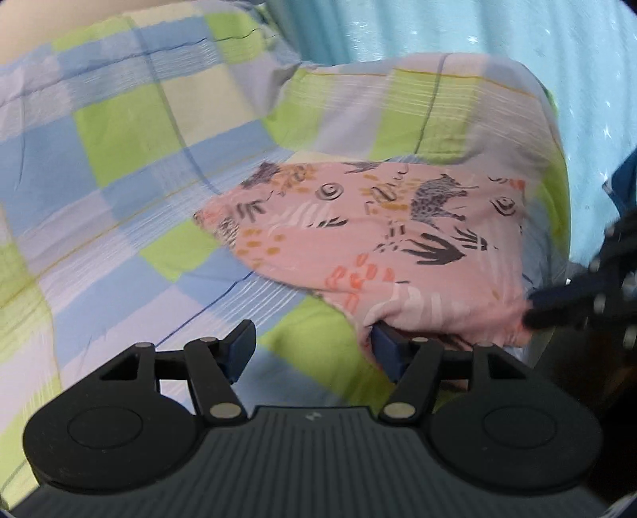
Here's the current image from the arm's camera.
Roughly how far is the spot at pixel 396,400 from the spot at pixel 201,275 in the actual scene, in cm? A rough figure will do. Leave out the unit. 26
Roughly how far is the spot at pixel 206,305 from the spot at pixel 217,267 in the actual scene, in cm? A rough figure will do. Leave out the unit. 6
Roughly how far is the spot at pixel 268,150 from the spot at pixel 121,298 in the actual scene, in cm? A rough figure will do. Leave out the unit. 41
In this picture, how far from the camera is the spot at pixel 206,305, in cm? A rough figure will do. Leave out the unit. 24
Distance of the spot at pixel 201,275 from camera < 62 cm? Yes.
I'm trying to tell which is farther from the camera, the spot at pixel 217,267 or the spot at pixel 304,124. spot at pixel 304,124
